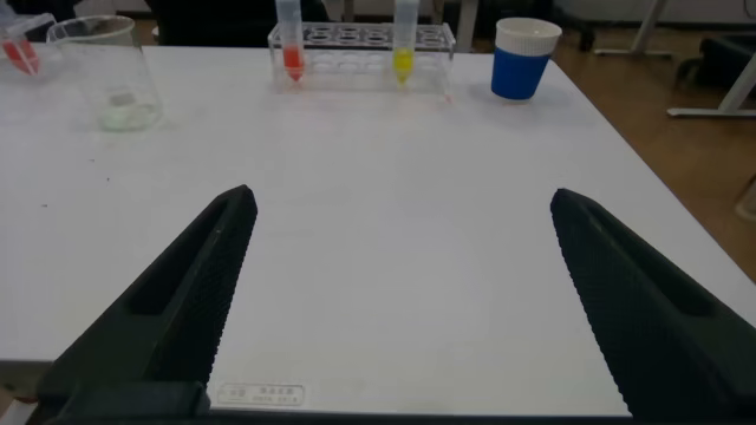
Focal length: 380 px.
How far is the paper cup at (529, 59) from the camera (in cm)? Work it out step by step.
True size ≈ 6.4 cm
Edge pixels: (495, 56), (548, 61)
Apparent size = √((548 − 495)² + (61 − 56)²) = 53 px
Depth = focal length × true size / apparent size = 380 × 6.4 / 53 = 45.9 cm
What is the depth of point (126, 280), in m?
0.288
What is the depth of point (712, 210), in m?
1.452
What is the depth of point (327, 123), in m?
0.467
